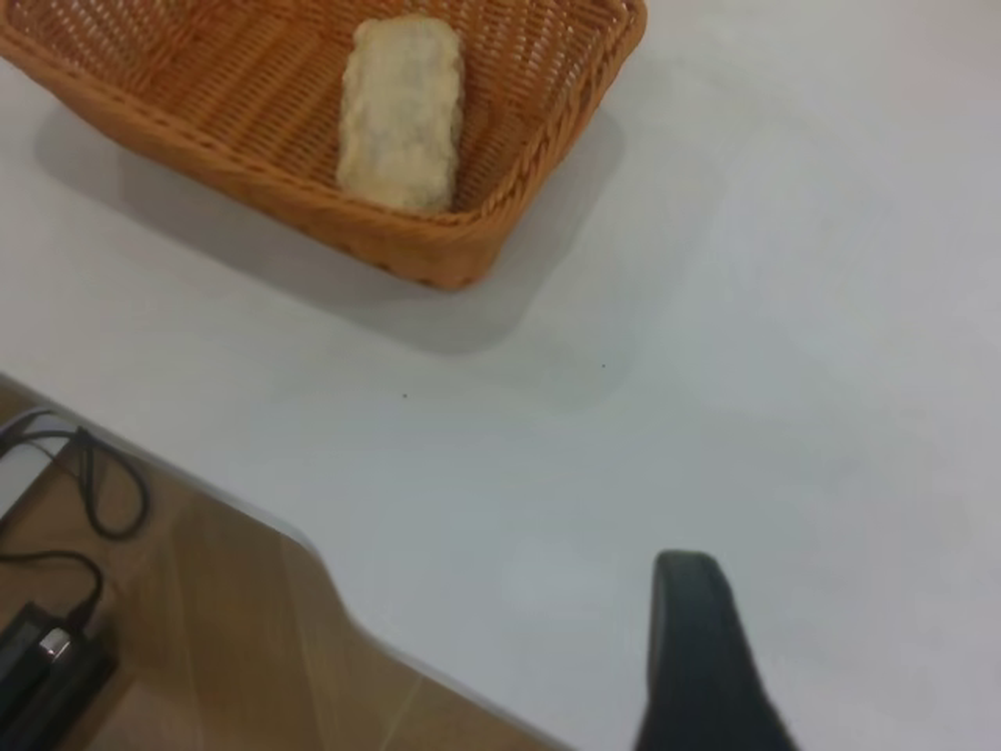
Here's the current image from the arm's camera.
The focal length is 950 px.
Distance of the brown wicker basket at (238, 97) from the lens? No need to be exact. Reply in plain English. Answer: Roughly 54 centimetres from the viewpoint.
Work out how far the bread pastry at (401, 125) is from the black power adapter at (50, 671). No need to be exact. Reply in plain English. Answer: Approximately 99 centimetres.
